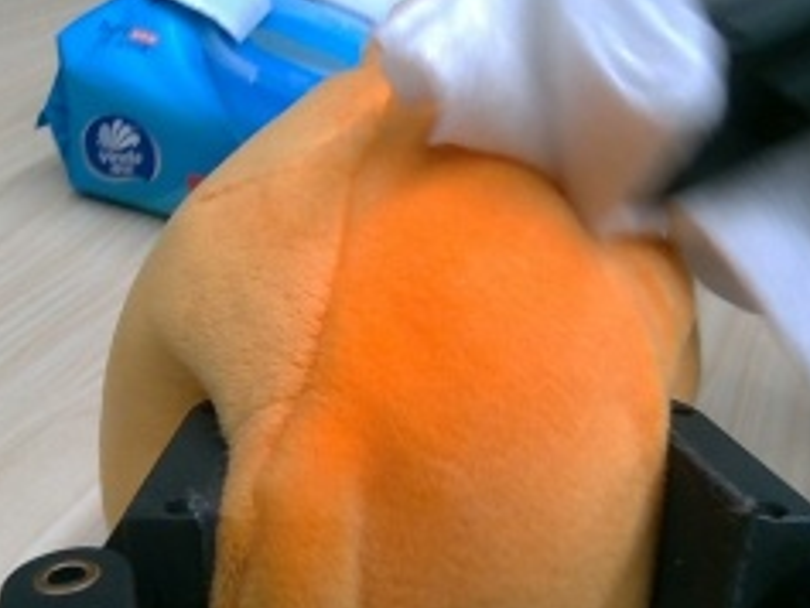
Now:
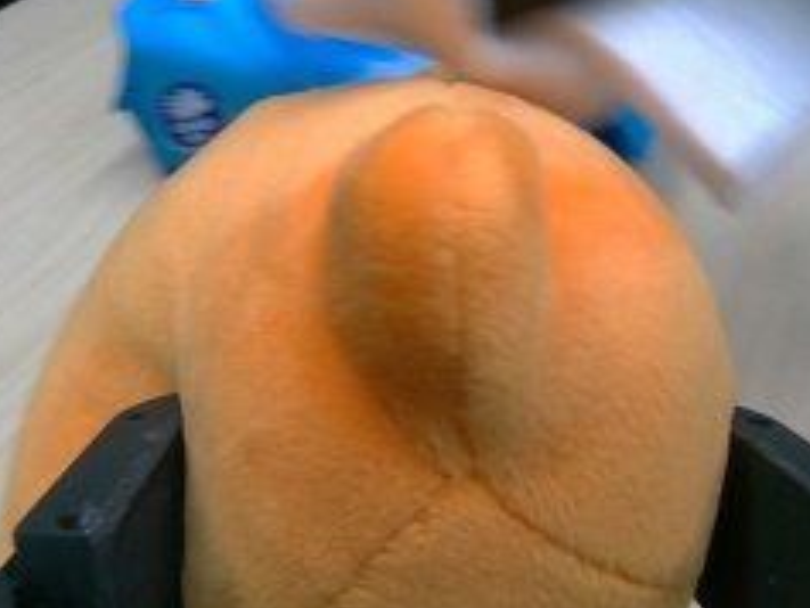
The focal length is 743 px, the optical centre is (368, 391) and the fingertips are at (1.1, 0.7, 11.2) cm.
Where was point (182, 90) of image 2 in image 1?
[115, 122]
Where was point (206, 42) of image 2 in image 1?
[148, 82]
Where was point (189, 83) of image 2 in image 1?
[123, 117]
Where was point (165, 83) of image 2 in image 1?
[98, 112]
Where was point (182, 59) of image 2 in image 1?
[119, 93]
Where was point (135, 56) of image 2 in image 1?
[65, 78]
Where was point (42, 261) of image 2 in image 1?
out of view
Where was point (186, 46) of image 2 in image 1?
[125, 81]
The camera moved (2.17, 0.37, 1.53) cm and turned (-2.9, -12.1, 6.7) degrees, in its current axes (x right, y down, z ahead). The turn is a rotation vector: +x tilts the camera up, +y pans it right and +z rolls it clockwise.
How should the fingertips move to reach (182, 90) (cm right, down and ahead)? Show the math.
Same point in image 1: (115, 122)
Lens distortion: small
Corrected for the turn = (115, 122) rotated by (2.9, 12.1, -6.7) degrees = (247, 115)
Disparity in x = 247 - 182 = 65 px
Pixels from centre = 247 - 368 = -121 px
Depth = (focal length * move right - pixels from centre * move ahead) / disparity = (743 * 2.17 - (-121) * 1.53) / 65 = (1612.31 - (-185.13)) / 65 = 1797.44 / 65 = 27.7 cm
Right of the camera = (x - centre x) * depth / focal length = (182 - 368) * 27.7 / 743 = -6.9 cm
Down from the camera = (y - centre y) * depth / focal length = (90 - 391) * 27.7 / 743 = -11.2 cm
From the fingertips = (right, down, depth) - fingertips = (-6.9, -11.2, 27.7) - (1.1, 0.7, 11.2) = (-8.0, -11.9, 16.5) cm
Between the fingers? no
